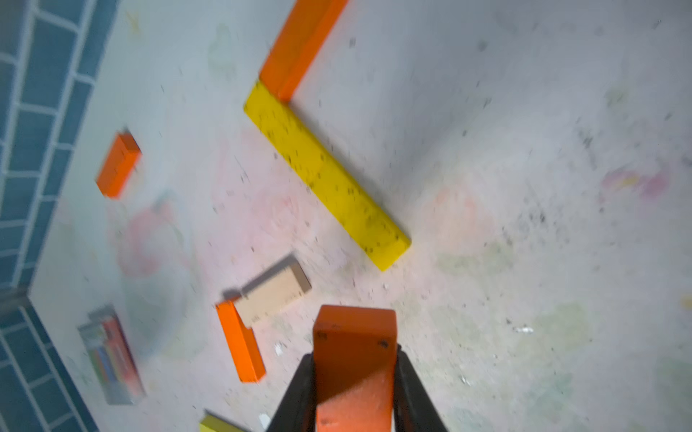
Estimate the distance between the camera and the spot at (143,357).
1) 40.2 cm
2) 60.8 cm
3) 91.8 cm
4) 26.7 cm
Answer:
1
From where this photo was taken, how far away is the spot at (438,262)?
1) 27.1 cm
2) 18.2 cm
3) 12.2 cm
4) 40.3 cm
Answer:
2
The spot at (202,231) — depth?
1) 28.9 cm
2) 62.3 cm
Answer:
1
